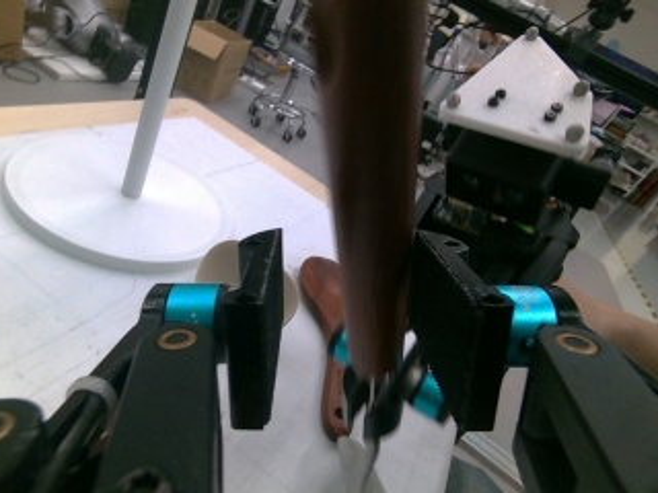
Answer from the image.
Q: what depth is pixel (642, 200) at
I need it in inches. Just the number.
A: 178.5
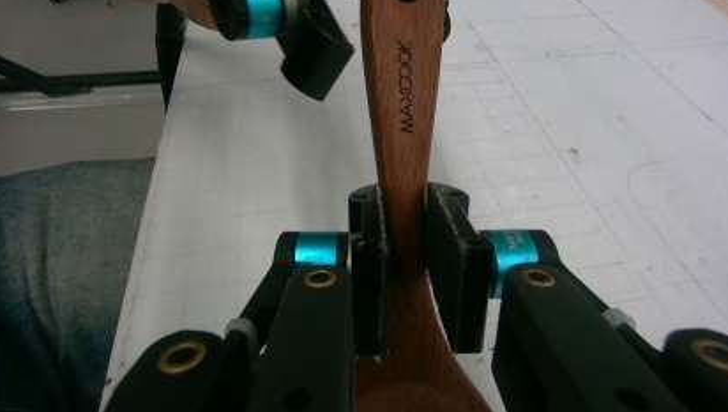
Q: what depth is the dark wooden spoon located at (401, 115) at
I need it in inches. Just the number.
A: 3.6
